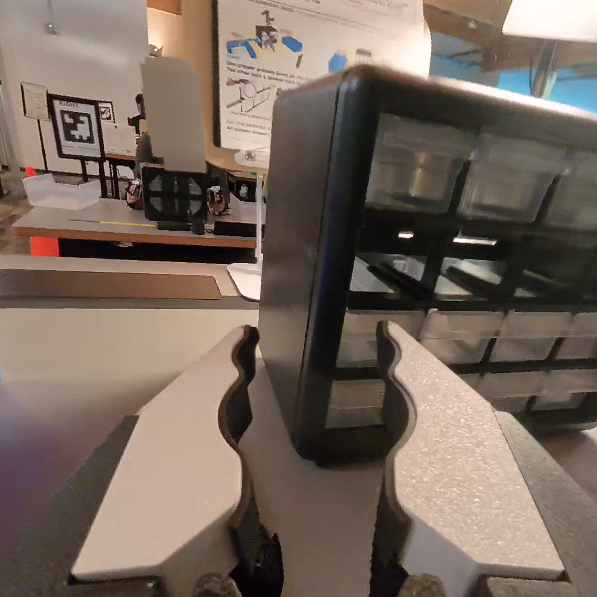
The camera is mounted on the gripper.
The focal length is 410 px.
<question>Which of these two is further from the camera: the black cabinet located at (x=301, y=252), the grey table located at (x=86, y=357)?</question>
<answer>the grey table</answer>
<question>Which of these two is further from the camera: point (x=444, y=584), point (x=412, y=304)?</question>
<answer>point (x=412, y=304)</answer>
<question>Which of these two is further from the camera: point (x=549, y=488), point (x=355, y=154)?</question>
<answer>point (x=355, y=154)</answer>
